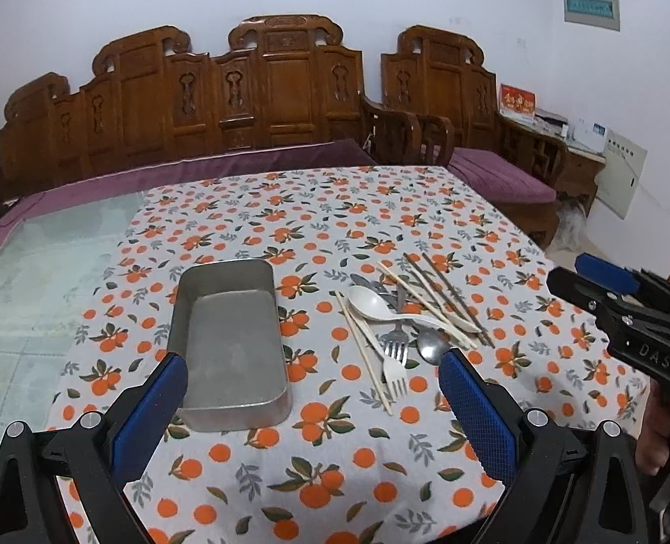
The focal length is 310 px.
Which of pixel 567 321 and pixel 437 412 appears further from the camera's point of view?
pixel 567 321

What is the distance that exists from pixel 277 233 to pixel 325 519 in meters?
0.453

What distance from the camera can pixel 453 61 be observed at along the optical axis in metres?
1.278

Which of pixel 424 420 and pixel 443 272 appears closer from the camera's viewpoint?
pixel 424 420

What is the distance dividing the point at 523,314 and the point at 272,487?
40.7 cm

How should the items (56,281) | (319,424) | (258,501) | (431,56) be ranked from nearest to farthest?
1. (258,501)
2. (319,424)
3. (56,281)
4. (431,56)

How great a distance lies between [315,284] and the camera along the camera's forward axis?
0.445 m

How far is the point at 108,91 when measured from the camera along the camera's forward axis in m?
0.995

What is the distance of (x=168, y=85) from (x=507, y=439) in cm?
156.9

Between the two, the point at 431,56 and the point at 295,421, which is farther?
the point at 431,56

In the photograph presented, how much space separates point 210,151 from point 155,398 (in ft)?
4.614

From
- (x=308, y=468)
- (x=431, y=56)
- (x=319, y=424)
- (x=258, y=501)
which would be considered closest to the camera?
(x=258, y=501)

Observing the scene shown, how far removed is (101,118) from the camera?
1.041 metres

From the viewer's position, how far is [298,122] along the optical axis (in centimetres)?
129.1

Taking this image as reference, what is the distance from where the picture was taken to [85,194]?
0.977 meters

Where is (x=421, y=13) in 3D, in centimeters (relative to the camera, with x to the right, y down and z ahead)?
(47.6, -131.0, 113.3)

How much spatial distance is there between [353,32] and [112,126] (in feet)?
4.094

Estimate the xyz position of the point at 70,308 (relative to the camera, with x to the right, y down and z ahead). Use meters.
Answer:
(-0.432, 0.063, 0.372)

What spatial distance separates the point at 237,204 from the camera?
633mm

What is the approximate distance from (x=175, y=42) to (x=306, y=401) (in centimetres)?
152.8

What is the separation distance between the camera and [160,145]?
46.51 inches

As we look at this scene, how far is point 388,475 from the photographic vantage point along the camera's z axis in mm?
242

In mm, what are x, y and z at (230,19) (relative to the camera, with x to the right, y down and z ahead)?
(-450, -1151, 1006)
